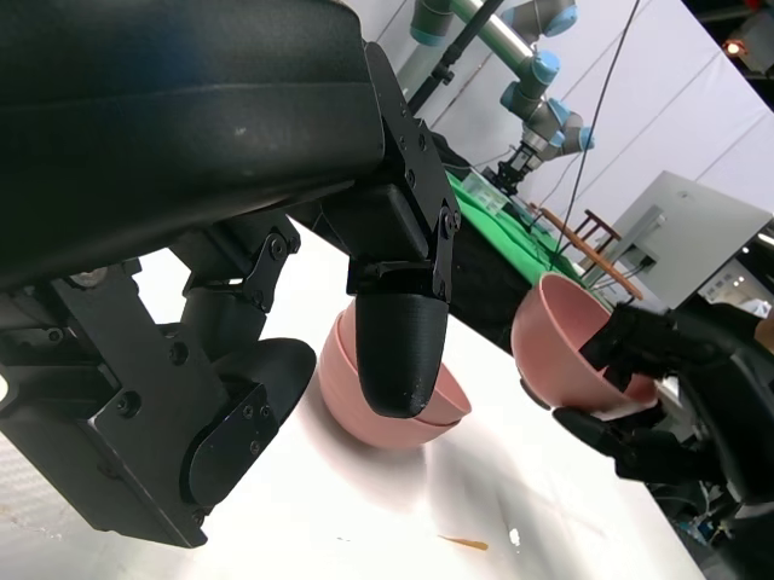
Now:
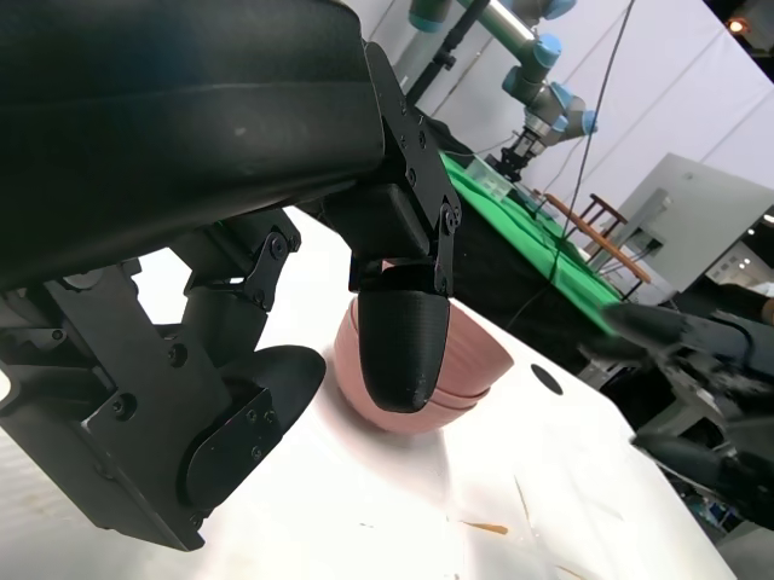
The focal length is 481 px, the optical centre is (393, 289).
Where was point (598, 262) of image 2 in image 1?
[591, 277]
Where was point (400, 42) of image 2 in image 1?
[401, 55]
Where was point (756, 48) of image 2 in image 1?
[752, 70]
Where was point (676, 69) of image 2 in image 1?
[673, 89]
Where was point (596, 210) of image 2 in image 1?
[591, 226]
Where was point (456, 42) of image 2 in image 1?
[455, 58]
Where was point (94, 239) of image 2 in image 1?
on the gripper
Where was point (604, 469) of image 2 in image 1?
[588, 486]
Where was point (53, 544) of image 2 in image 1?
[26, 554]
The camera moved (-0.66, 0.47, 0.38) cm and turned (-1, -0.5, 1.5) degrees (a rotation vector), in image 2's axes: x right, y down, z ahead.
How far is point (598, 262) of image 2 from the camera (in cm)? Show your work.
Match in image 1: (591, 277)
Lens distortion: small
Corrected for the turn = (591, 277) rotated by (1, 0.5, -1.5) degrees = (596, 263)
Disparity in x = 596 - 598 = -2 px, too small to triangulate
Depth ~ 147.8 cm
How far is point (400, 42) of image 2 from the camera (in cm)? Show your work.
Match in image 1: (401, 55)
Lens distortion: small
Corrected for the turn = (401, 55) rotated by (1, 0.5, -1.5) degrees = (399, 44)
Disparity in y = 44 - 42 = 2 px, too small to triangulate
Depth ~ 182.4 cm
